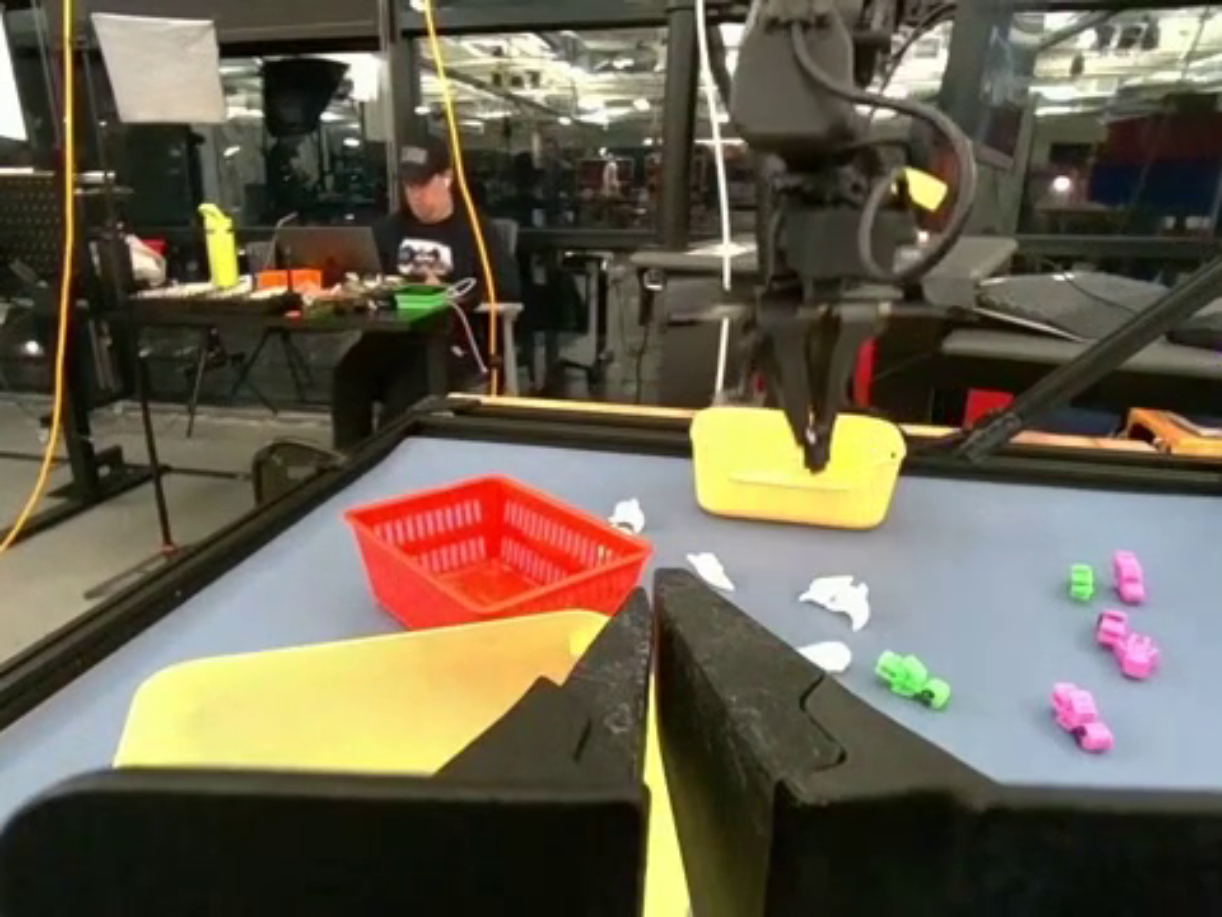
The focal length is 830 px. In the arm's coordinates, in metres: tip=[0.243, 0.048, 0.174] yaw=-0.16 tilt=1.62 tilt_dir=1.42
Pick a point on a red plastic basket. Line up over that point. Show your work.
Red plastic basket: at (479, 551)
Spot straight below the gripper: below the image
Error right in the image ≈ -0.057 m
Error up in the image ≈ 0.401 m
Image right, in the arm's axes = (cos(yaw), sin(yaw)) = (cos(-0.16), sin(-0.16)) = (0.987, -0.159)
Image up, in the arm's axes = (-sin(yaw), cos(yaw)) = (0.159, 0.987)
Move = error right × image right + error up × image up = -0.057 × (0.987, -0.159) + 0.401 × (0.159, 0.987) = (0.008, 0.405) m
New position = tip + move = (0.243, 0.048) + (0.008, 0.405) = (0.251, 0.453) m
Distance to move = √(0.008² + 0.405²) = 0.405 m
Lined up before the move (within 0.02 m)? 0.405 ≥ 0.02, so no
